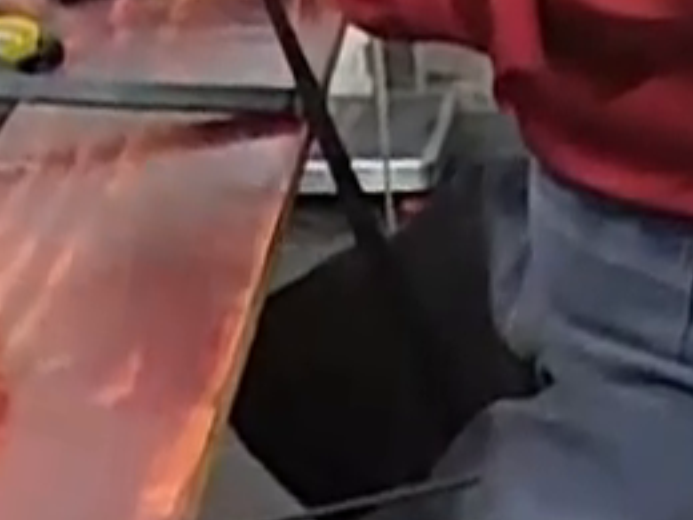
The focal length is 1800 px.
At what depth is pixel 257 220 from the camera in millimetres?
836

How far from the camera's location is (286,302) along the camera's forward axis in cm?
118.3

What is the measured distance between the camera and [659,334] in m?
0.88

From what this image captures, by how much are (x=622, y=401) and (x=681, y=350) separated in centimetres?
3.8

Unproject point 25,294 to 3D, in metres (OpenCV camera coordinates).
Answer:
(-0.135, 0.015, 0.751)

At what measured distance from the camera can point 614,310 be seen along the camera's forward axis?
90.6 cm

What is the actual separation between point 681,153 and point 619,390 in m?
0.14

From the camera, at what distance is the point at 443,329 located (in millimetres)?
1202

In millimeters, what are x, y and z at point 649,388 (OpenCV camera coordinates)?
(147, 62, 883)

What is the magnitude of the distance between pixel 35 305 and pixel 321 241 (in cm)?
44.6

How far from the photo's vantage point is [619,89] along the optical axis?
739 millimetres

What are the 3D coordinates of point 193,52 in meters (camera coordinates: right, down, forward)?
(-0.093, -0.125, 1.085)

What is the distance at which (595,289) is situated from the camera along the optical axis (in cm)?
91.7

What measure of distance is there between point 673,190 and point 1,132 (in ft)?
1.15

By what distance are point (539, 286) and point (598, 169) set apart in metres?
0.12

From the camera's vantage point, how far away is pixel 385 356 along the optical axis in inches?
47.39

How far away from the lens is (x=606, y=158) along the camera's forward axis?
33.21 inches
